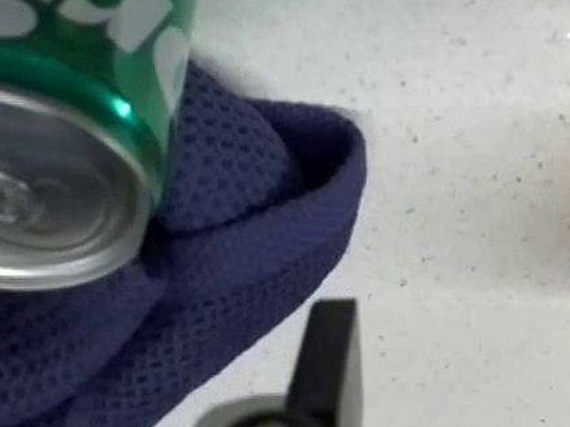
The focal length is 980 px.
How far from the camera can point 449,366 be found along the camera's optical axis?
428 millimetres

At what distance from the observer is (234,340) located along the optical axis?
29.4 centimetres

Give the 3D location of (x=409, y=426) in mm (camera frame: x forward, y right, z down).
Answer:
(470, 60, 104)

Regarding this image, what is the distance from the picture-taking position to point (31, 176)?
179 millimetres

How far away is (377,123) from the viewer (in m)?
0.314

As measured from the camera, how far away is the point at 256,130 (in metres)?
0.279

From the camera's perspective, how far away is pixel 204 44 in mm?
292

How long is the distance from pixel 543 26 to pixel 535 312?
5.99 inches

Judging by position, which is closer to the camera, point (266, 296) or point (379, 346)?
point (266, 296)

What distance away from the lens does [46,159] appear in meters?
0.176

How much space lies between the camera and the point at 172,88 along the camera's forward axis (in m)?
0.196

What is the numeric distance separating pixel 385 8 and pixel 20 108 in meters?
0.138

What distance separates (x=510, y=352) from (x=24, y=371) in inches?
8.77

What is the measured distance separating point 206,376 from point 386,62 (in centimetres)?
10.9

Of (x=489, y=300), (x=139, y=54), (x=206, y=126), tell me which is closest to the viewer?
(x=139, y=54)

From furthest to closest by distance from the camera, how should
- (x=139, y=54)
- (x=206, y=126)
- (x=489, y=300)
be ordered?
(x=489, y=300), (x=206, y=126), (x=139, y=54)

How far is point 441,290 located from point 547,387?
0.098m

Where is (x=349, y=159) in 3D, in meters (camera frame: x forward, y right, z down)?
(0.292, 0.019, -0.016)

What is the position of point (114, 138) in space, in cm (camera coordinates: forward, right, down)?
(17.4, -2.8, -1.3)

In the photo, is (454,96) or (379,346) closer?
(454,96)

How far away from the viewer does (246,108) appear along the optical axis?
0.920 feet

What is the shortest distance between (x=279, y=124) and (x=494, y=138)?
7.2 cm
